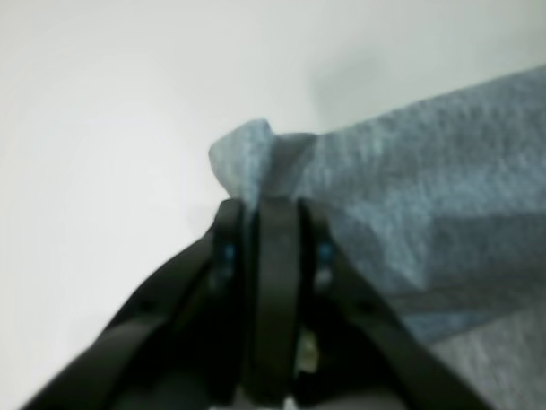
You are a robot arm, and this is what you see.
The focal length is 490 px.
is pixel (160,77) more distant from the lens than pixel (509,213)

Yes.

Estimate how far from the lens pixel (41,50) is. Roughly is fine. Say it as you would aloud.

Eighteen centimetres.

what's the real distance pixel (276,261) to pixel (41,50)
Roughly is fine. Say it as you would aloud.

Fourteen centimetres.

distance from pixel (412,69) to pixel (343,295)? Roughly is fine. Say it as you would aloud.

Eleven centimetres.

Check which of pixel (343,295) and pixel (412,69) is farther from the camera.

Pixel (412,69).

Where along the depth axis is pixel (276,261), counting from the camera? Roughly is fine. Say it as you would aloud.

Nine centimetres.

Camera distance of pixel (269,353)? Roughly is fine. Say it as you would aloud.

Nine centimetres.

